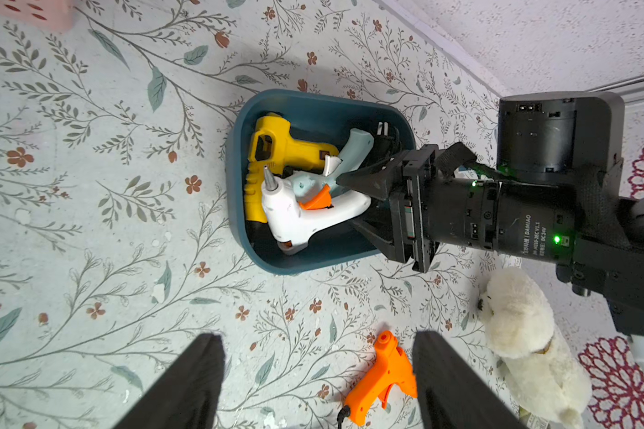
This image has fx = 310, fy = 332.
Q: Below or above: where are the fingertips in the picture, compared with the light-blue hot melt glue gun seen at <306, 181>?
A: below
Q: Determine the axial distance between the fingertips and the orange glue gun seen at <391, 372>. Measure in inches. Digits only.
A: 7.4
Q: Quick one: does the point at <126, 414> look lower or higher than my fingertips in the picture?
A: lower
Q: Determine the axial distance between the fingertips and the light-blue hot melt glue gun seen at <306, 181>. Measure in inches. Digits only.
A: 8.1
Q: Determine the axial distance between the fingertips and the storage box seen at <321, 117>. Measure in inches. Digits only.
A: 10.9
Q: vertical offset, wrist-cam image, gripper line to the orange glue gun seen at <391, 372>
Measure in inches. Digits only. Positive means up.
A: -12.3
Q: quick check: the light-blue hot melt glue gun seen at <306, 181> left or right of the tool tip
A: left
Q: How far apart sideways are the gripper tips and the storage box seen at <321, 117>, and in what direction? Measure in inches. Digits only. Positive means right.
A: -0.2
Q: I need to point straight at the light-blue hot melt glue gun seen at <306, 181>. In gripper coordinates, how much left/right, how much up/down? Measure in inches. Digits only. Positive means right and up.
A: -0.8, -2.2
